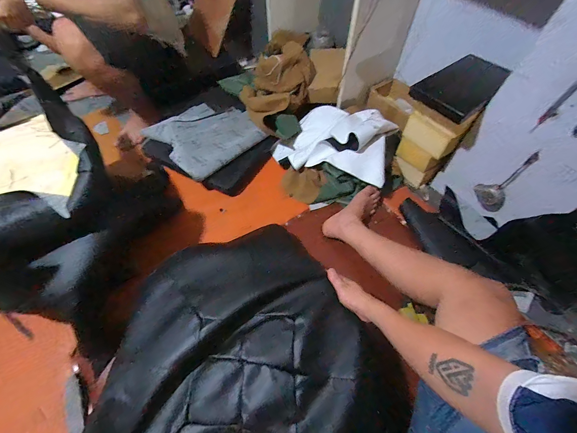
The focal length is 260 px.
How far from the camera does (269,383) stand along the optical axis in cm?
49.4

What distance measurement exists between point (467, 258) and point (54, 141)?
114.0cm

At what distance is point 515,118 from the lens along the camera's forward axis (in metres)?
0.667

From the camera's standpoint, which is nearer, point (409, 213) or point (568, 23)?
point (568, 23)

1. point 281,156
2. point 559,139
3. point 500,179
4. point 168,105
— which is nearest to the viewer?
point 559,139

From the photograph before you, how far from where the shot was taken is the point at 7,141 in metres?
0.593

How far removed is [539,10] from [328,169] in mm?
606

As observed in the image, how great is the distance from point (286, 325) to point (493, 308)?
403 mm

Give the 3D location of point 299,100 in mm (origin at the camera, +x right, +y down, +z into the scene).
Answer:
(44, -453, 1023)

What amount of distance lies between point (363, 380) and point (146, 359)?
415mm

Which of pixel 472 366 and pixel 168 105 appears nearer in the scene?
pixel 472 366

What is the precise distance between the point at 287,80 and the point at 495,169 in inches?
30.91

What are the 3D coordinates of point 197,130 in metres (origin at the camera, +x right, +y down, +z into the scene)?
(-0.342, -0.322, 0.986)

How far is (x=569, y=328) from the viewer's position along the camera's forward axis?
2.249 ft

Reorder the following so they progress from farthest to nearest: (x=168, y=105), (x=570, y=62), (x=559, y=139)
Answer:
(x=168, y=105)
(x=559, y=139)
(x=570, y=62)

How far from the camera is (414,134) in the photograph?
32.84 inches

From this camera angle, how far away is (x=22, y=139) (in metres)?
0.599

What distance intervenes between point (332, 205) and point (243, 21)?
919 millimetres

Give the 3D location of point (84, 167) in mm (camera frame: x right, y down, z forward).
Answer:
(-420, -101, 539)

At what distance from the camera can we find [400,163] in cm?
93.1

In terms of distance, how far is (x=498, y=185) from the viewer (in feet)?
2.425

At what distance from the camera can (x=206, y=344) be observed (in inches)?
20.28

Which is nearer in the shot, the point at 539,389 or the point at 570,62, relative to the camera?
the point at 539,389
